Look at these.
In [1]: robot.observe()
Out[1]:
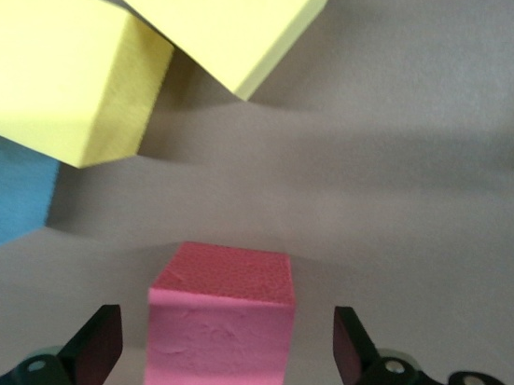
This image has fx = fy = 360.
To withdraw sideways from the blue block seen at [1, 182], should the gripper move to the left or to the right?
right

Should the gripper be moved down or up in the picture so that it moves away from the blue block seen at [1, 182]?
down

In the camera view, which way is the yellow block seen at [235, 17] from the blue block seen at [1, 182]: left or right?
right

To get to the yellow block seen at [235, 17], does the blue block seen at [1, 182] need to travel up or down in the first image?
up

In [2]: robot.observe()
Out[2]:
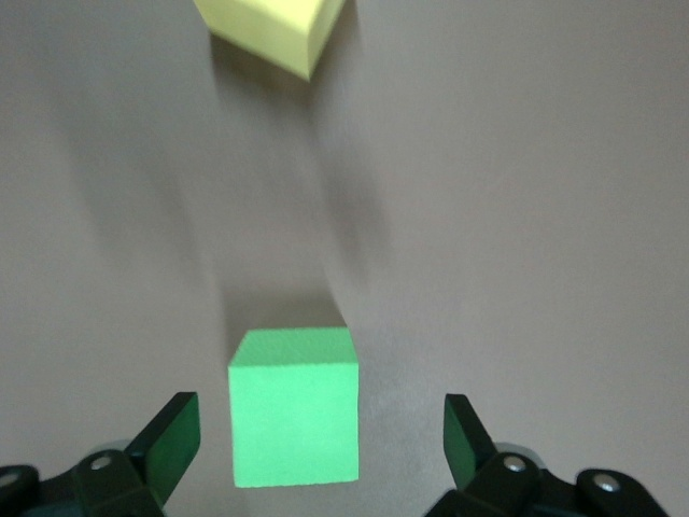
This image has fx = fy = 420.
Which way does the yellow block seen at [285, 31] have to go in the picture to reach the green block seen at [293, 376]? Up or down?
down

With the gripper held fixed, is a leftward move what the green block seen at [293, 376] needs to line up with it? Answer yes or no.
no

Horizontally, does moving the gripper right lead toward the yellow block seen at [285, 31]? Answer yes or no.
no

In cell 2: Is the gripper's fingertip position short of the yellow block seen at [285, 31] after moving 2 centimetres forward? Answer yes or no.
yes

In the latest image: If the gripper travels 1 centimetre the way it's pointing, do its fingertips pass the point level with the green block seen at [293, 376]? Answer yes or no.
no

